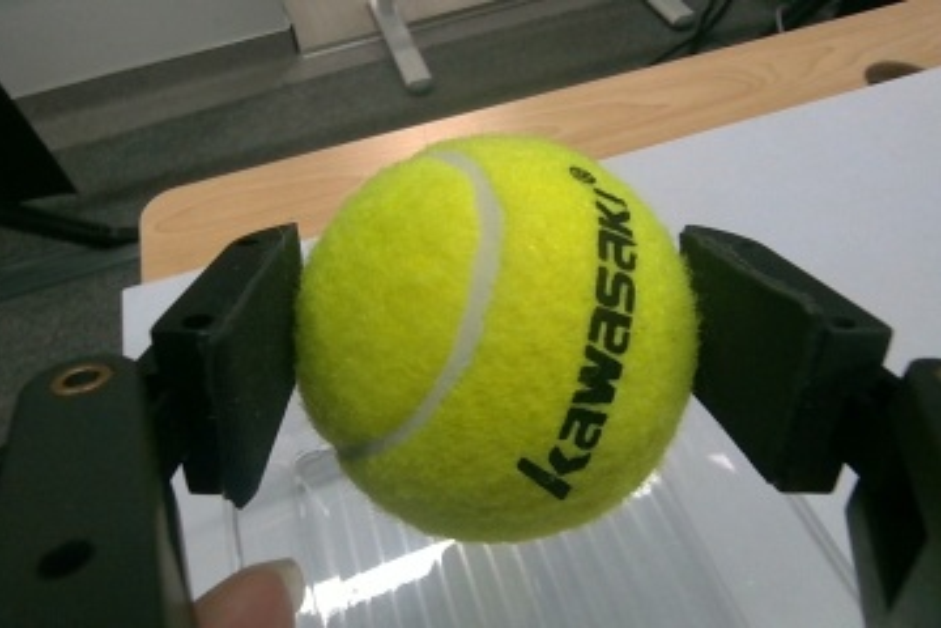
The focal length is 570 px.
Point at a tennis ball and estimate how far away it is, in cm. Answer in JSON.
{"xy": [495, 333], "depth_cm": 8.1}
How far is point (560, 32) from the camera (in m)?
1.72
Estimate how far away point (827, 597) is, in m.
0.21
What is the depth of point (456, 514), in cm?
9.1
